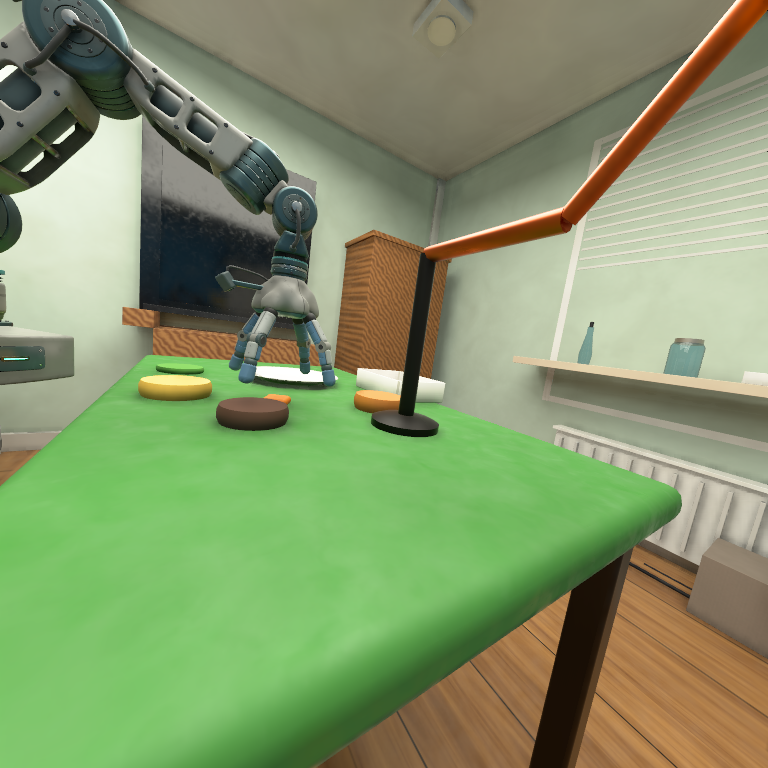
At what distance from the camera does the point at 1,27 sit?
1.548 metres

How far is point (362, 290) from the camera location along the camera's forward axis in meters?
2.458

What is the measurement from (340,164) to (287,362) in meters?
1.794

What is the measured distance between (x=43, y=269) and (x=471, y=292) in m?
3.020

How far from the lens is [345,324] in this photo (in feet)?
8.874

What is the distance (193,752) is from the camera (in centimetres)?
10.3

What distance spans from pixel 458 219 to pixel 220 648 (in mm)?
3435

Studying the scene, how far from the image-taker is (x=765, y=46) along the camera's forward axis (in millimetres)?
1396

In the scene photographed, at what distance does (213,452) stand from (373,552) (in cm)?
22.0

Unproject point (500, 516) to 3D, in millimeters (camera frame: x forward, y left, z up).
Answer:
(273, -106, -120)

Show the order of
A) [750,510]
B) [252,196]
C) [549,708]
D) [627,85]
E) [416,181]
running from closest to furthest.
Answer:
[252,196]
[549,708]
[750,510]
[627,85]
[416,181]

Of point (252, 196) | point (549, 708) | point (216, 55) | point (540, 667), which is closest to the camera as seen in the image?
point (252, 196)

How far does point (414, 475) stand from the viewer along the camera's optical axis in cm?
33.5

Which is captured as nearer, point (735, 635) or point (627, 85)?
point (735, 635)

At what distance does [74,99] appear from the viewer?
371mm

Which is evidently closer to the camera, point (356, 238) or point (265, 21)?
point (265, 21)

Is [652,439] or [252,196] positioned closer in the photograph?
[252,196]

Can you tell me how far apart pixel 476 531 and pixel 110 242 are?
104.85 inches

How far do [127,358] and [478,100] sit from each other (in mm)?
3012

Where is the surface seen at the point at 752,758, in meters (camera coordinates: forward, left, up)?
(0.782, -0.960, -0.975)

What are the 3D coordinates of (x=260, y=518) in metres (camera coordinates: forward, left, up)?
(0.225, 0.093, -0.101)

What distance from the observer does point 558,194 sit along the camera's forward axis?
2.168m

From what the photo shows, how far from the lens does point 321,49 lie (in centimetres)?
186.8
